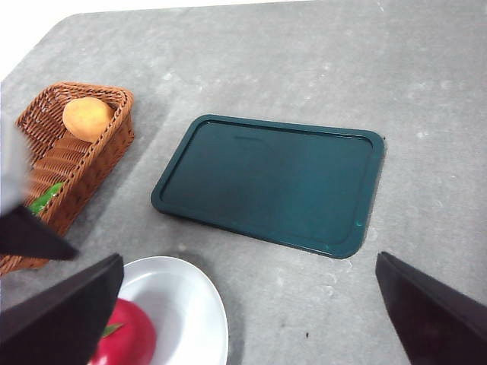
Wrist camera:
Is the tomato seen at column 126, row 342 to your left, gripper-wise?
yes
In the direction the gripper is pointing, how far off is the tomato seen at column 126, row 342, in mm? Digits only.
126
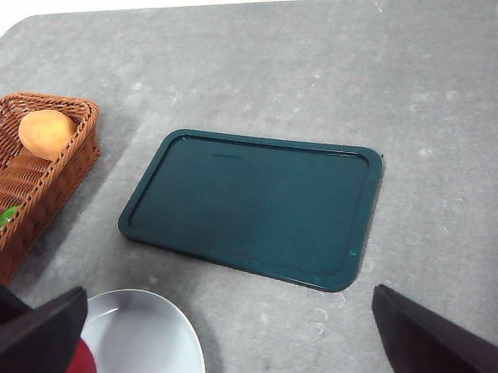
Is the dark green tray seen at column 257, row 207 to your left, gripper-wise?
no
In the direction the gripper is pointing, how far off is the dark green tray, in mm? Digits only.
280
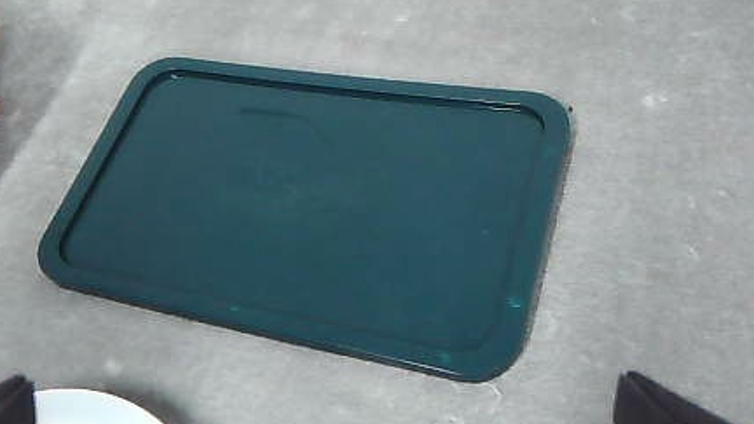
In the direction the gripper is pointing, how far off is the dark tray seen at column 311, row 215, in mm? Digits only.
283
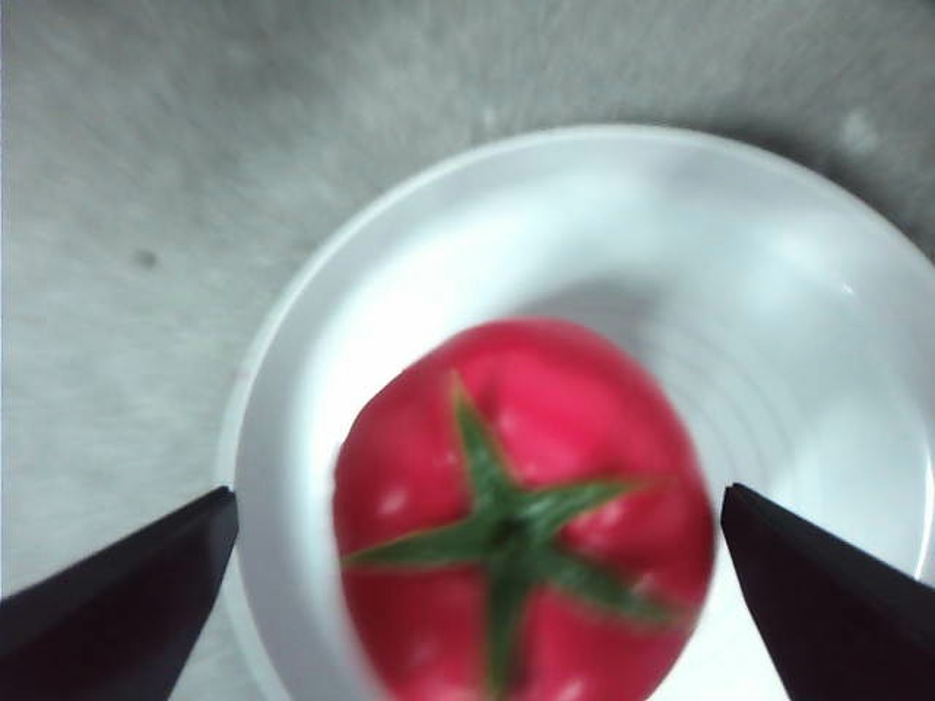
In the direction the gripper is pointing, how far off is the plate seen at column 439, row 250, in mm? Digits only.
58
